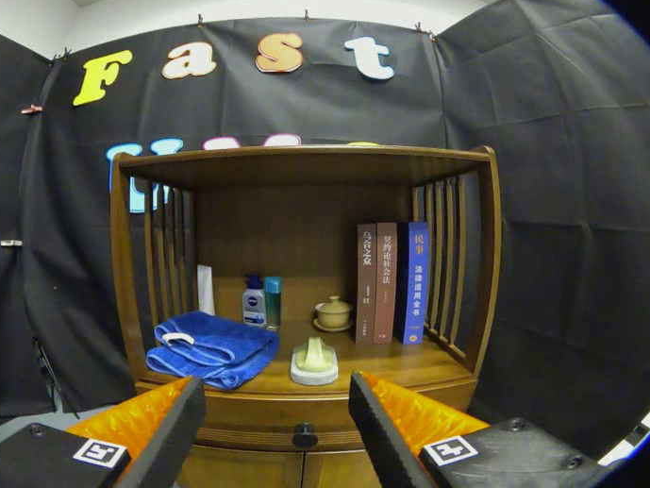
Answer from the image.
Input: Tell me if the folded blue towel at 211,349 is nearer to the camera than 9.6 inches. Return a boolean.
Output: false
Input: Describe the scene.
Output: A brown cabinet with an open shelf stands in front of black cloth decorated with colourful letters. The shelf holds a blue towel, some toiletries, a lidded cup, a pale yellowish object on a light base and a few upright books. Two gripper jaws with orange pads reach in from the bottom of the view.
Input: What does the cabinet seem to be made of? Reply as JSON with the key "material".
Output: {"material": "wood"}
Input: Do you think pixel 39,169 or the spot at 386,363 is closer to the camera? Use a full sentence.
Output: Between pixel 39,169 and the spot at 386,363, the lens is nearest to the spot at 386,363.
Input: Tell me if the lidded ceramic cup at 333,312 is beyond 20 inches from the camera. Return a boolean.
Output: true
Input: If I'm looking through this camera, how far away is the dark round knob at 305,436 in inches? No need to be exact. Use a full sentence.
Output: The distance between the camera and the dark round knob at 305,436 comes out to 13 inches.
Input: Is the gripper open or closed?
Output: It is open.
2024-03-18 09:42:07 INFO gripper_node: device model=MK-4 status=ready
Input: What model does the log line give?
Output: The log line gives the model as MK-4.
